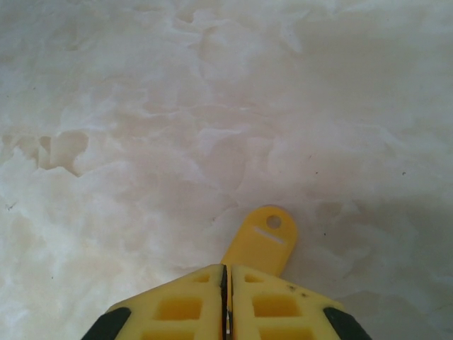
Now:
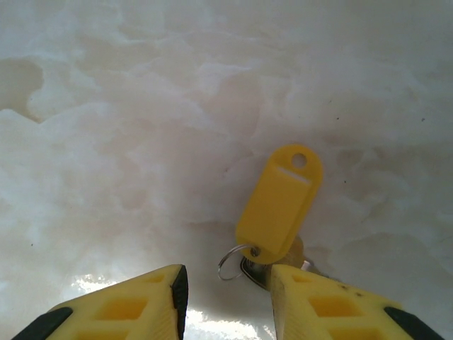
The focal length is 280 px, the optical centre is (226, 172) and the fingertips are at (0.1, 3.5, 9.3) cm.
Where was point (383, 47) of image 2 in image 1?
[359, 110]
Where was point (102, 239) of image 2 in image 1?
[104, 278]
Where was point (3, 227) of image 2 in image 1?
[36, 260]
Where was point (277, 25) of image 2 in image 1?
[264, 97]
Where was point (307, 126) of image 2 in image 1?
[287, 180]
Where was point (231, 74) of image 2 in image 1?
[224, 137]
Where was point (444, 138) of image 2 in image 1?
[428, 191]
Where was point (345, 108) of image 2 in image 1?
[324, 163]
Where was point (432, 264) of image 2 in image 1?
[432, 336]
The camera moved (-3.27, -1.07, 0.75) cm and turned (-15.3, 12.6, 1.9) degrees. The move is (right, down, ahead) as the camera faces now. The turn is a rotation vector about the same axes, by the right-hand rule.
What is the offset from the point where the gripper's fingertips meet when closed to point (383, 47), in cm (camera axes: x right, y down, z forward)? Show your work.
Match in image 1: (359, 110)
Lens distortion: small
Without the rotation = (359, 110) rotated by (15.3, -12.6, -1.9) degrees = (295, 29)
Shift in x = 295 − 383 = -88 px
Pixels from centre = 295 − 226 = 69 px
Depth = (focal length × move right − pixels from centre × move ahead) / shift = (280 × (-3.27) − 69 × 0.75) / (-88) = (-915.6 − 51.75) / (-88) = -967.35 / (-88) = 11.0 cm
Right of the camera ≈ 6.3 cm
Down from the camera ≈ -5.0 cm
Offset = (right, down, depth) − fingertips = (6.3, -5.0, 11.0) − (0.1, 3.5, 9.3) = (6.2, -8.5, 1.7) cm
If I closed now, would that point be between the fingertips? no
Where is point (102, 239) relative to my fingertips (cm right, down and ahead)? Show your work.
Match in image 1: (104, 278)
Lens distortion: small
Without the rotation = (104, 278) rotated by (15.3, -12.6, -1.9) degrees = (36, 211)
Shift in x = 36 − 102 = -66 px
Pixels from centre = 36 − 226 = -190 px
Depth = (focal length × move right − pixels from centre × move ahead) / shift = (280 × (-3.27) − (-190) × 0.75) / (-66) = (-915.6 − (-142.5)) / (-66) = -773.1 / (-66) = 11.7 cm
Right of the camera = (x − centre x) × depth / focal length = (102 − 226) × 11.7 / 280 = -5.2 cm
Down from the camera = (y − centre y) × depth / focal length = (239 − 172) × 11.7 / 280 = 2.8 cm
Offset = (right, down, depth) − fingertips = (-5.2, 2.8, 11.7) − (0.1, 3.5, 9.3) = (-5.3, -0.7, 2.4) cm
If I closed now, would that point be between the fingertips? no
